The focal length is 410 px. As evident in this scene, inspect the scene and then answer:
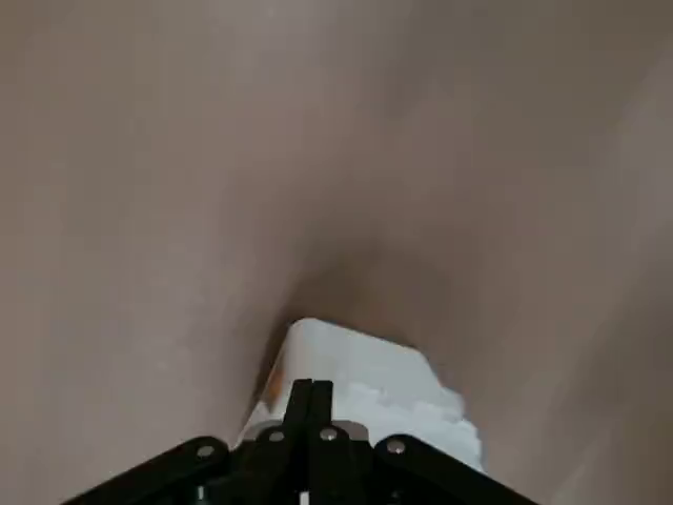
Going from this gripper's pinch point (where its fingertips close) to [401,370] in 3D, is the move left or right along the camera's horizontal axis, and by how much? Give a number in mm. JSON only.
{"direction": "right", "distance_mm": 58}

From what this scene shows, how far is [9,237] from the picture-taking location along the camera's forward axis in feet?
1.015

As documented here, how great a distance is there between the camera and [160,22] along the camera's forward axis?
26.9 centimetres

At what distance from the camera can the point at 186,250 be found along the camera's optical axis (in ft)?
1.080

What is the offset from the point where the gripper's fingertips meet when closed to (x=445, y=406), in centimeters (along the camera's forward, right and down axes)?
(13.8, 8.6, 5.6)

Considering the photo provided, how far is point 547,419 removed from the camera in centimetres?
43.3

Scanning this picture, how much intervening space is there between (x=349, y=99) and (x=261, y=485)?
27.1 centimetres

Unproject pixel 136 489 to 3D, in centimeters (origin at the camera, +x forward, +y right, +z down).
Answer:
(8.9, -4.4, 5.2)

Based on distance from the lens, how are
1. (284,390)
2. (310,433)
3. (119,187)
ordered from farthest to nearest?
1. (119,187)
2. (284,390)
3. (310,433)

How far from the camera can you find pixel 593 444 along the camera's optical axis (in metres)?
0.454

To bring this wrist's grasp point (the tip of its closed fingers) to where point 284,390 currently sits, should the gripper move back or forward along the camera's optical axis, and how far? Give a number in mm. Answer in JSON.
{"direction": "forward", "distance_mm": 119}

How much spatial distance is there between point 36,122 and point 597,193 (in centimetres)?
44.1

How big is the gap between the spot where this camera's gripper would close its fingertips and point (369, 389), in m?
0.130

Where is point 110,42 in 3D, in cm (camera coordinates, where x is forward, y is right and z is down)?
(27.1, -15.2, -14.2)

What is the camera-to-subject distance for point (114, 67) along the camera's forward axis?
276 millimetres

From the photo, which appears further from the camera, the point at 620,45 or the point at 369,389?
the point at 620,45

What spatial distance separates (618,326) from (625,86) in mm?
226

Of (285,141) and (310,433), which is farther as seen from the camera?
(285,141)

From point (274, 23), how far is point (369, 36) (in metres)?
0.066

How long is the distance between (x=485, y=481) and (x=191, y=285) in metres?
0.296

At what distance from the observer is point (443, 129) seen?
31.5 centimetres

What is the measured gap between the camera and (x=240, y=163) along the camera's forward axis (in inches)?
12.15

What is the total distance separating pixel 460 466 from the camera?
9.3cm

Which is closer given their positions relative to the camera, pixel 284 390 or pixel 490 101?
pixel 284 390

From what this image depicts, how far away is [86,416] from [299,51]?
1.212 feet

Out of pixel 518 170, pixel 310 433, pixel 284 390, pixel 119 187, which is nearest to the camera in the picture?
pixel 310 433

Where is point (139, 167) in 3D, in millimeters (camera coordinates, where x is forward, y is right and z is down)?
(302, -148, -64)
